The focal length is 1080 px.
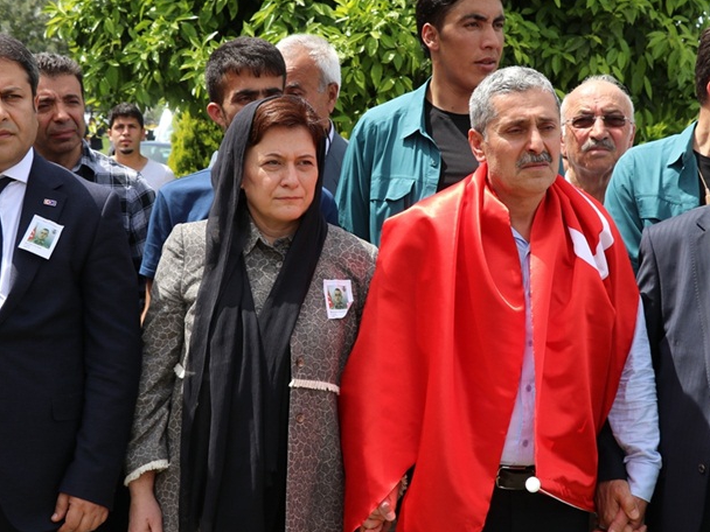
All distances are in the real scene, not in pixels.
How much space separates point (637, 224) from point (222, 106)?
1.73 meters

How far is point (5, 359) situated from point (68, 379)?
0.22m

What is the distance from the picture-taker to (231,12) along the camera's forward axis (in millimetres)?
6938

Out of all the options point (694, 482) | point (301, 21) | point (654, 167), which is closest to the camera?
point (694, 482)

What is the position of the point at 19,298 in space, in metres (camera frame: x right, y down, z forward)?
(-1.05, 0.10, 3.38)

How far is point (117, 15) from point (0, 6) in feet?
76.0

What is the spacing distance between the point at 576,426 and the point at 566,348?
24 centimetres

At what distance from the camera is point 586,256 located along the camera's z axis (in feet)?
11.2

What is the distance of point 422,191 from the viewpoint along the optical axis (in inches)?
167

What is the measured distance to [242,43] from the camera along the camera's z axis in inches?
169

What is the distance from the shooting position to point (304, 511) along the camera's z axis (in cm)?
333

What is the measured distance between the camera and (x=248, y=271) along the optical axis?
3.46 metres

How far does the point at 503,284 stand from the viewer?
3.40 metres

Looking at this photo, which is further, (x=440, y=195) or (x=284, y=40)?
(x=284, y=40)

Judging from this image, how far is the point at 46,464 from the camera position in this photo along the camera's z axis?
11.2ft

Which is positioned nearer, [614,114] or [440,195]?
[440,195]

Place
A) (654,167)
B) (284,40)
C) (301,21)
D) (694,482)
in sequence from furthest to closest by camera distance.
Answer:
(301,21) > (284,40) > (654,167) > (694,482)

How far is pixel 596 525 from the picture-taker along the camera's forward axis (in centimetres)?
348

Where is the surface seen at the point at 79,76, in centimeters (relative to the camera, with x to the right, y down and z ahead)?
(-130, -89, 508)

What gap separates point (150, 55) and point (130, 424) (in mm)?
4130

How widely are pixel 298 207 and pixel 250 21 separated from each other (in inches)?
145

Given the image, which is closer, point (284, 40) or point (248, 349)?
point (248, 349)

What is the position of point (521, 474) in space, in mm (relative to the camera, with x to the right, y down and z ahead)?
(513, 642, 3317)
